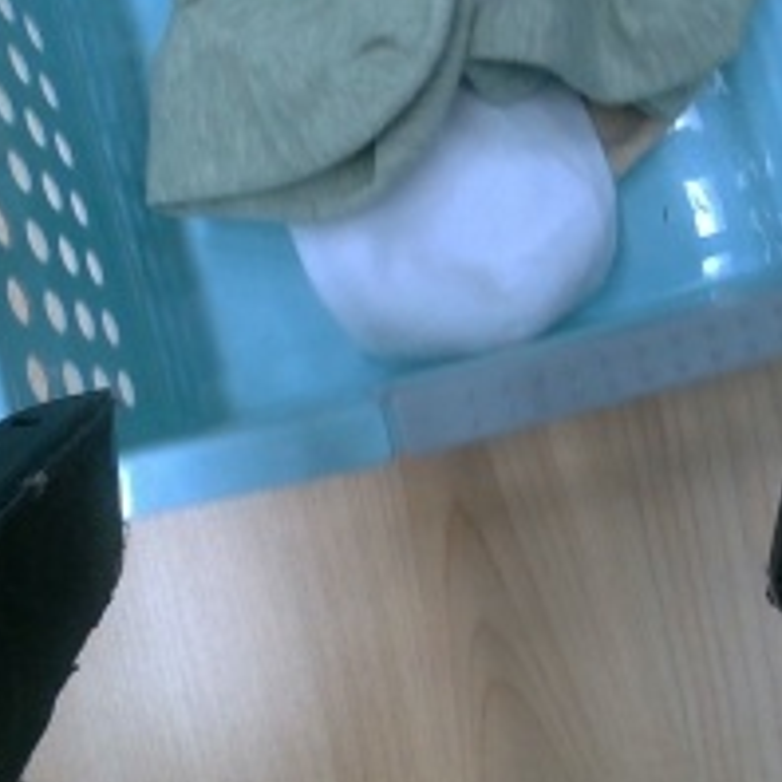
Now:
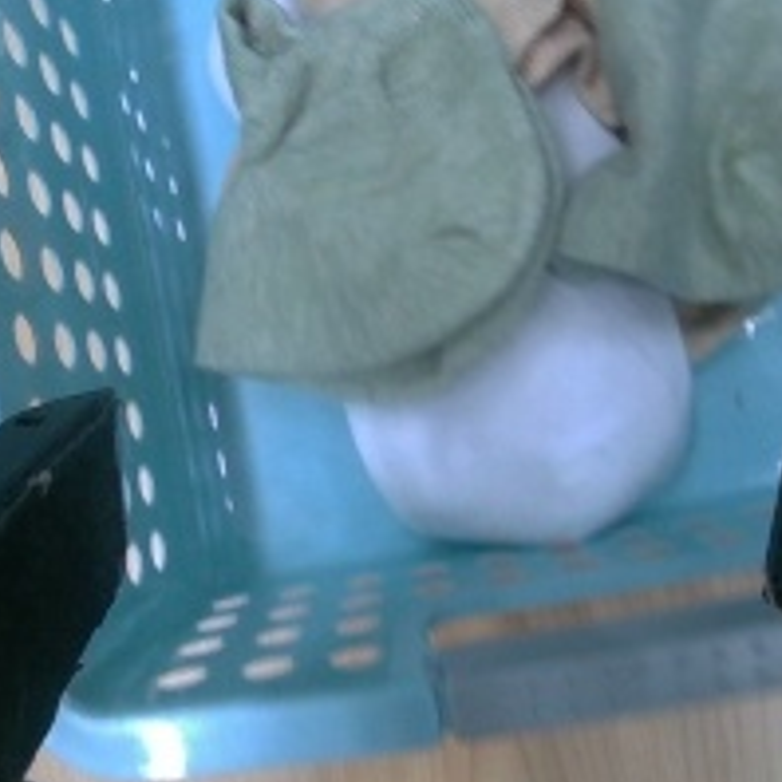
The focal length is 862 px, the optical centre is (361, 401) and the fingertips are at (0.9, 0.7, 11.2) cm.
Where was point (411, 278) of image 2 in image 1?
[340, 91]
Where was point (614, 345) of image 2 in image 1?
[538, 156]
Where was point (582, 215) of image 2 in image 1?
[492, 17]
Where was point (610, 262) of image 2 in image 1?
[520, 55]
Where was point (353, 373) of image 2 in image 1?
[294, 184]
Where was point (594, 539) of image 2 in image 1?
[537, 337]
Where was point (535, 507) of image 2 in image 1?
[478, 310]
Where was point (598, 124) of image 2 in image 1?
out of view
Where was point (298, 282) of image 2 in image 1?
[236, 108]
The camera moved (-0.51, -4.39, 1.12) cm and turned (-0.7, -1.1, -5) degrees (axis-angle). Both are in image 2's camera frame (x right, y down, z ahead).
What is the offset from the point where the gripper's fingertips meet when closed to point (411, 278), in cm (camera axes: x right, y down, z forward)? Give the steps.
Same point in image 1: (340, 91)
Lens distortion: small
Corrected for the turn = (340, 91) rotated by (0.7, 1.1, 5) degrees = (384, 79)
Parallax in y = 79 - 278 = -199 px
Pixels from centre = 79 - 401 = -322 px
Depth = (focal length * move down - pixels from centre * move ahead) / parallax = (862 * (-4.39) - (-322) * 1.12) / (-199) = (-3784.18 - (-360.64)) / (-199) = -3423.54 / (-199) = 17.2 cm
Right of the camera = (x - centre x) * depth / focal length = (411 - 361) * 17.2 / 862 = 1.0 cm
Down from the camera = (y - centre y) * depth / focal length = (278 - 401) * 17.2 / 862 = -2.5 cm
From the fingertips = (right, down, depth) - fingertips = (1.0, -2.5, 17.2) - (0.9, 0.7, 11.2) = (0.1, -3.2, 6.0) cm
Between the fingers? no
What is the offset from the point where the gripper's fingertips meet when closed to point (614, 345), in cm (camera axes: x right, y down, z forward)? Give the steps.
Same point in image 1: (538, 156)
Lens distortion: small
Corrected for the turn = (538, 156) rotated by (0.7, 1.1, 5) degrees = (577, 161)
Parallax in y = 161 - 345 = -184 px
Pixels from centre = 161 - 401 = -240 px
Depth = (focal length * move down - pixels from centre * move ahead) / parallax = (862 * (-4.39) - (-240) * 1.12) / (-184) = (-3784.18 - (-268.8)) / (-184) = -3515.38 / (-184) = 19.1 cm
Right of the camera = (x - centre x) * depth / focal length = (614 - 361) * 19.1 / 862 = 5.6 cm
Down from the camera = (y - centre y) * depth / focal length = (345 - 401) * 19.1 / 862 = -1.2 cm
From the fingertips = (right, down, depth) - fingertips = (5.6, -1.2, 19.1) - (0.9, 0.7, 11.2) = (4.7, -1.9, 7.9) cm
Between the fingers? no
